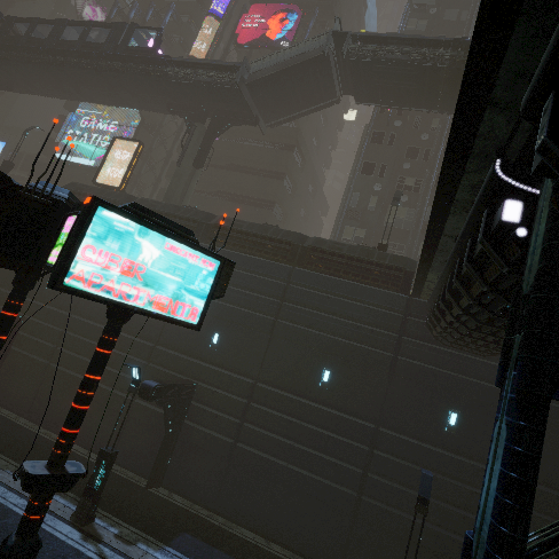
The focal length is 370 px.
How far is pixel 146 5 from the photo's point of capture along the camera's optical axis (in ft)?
150

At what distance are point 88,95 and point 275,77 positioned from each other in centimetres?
1891

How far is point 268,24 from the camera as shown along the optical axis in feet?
117

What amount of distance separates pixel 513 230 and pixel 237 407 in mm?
15346

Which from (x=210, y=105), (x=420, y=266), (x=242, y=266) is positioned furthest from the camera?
(x=210, y=105)

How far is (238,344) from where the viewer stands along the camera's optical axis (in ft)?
62.0

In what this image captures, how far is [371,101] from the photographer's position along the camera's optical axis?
25600 millimetres

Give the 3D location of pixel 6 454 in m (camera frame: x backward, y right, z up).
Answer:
(-17.00, -11.72, -7.53)

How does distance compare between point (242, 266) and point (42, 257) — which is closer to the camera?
point (42, 257)

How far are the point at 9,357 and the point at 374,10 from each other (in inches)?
2313

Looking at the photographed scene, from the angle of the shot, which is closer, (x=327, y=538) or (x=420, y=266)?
(x=420, y=266)

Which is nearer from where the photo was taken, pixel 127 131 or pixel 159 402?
pixel 159 402

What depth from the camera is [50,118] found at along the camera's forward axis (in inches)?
1991

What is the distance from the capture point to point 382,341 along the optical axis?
54.6 ft

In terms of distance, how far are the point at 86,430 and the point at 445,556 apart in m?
17.8

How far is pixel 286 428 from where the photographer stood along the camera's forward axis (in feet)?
55.6

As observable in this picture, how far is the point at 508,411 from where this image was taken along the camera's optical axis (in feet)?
12.8

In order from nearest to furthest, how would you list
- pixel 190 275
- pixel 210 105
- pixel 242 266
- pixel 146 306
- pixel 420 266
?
1. pixel 146 306
2. pixel 190 275
3. pixel 420 266
4. pixel 242 266
5. pixel 210 105

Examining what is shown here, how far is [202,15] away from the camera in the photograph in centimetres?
4479

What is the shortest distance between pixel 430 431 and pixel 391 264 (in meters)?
7.74

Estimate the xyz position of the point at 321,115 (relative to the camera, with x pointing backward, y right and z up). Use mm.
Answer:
(-43417, 5184, 19853)

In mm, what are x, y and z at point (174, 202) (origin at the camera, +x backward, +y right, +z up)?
(-26463, -7305, 5512)

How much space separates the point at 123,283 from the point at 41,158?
53.5 metres
